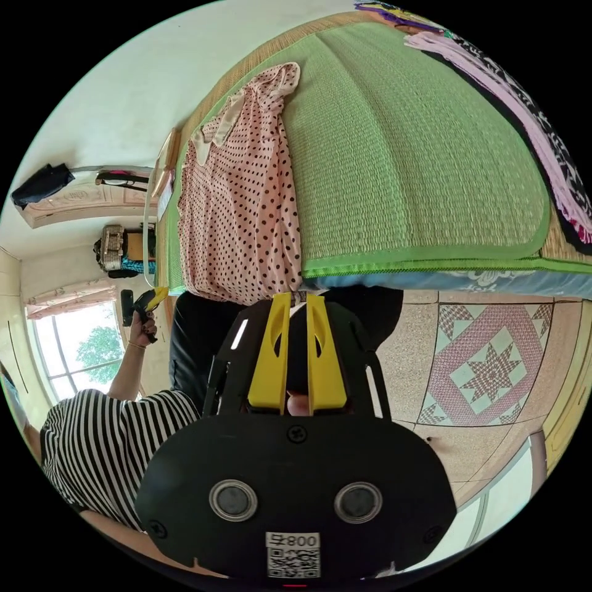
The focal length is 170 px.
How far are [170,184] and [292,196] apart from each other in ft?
2.552

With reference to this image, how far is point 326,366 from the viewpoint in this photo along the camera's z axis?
2.85 inches

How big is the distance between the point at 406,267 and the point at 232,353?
156mm

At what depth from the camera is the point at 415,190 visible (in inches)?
4.73

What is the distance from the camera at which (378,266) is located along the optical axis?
15.6 cm

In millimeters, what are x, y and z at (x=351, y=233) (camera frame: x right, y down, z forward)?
(54, -71, 167)

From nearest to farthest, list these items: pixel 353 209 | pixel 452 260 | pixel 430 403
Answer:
pixel 452 260, pixel 353 209, pixel 430 403

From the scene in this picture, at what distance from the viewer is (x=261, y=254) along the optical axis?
0.221 m

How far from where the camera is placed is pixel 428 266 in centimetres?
12.9

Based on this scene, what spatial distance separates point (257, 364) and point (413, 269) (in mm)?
152

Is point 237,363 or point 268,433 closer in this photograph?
point 268,433

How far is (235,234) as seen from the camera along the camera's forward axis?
0.880 ft

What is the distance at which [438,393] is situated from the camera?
500mm

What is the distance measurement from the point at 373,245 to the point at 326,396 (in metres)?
0.144

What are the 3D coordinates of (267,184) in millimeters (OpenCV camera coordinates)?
(-43, -161, 203)

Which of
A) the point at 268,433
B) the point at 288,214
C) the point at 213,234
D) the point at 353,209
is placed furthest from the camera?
the point at 213,234

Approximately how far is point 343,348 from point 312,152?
240 mm

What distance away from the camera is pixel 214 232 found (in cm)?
31.3

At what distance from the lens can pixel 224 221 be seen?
28.9cm

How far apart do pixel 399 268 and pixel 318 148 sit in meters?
0.183

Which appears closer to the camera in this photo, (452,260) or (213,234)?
(452,260)

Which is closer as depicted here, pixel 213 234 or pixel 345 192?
pixel 345 192

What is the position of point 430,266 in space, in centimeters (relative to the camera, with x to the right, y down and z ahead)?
(11.9, -3.2, 12.8)
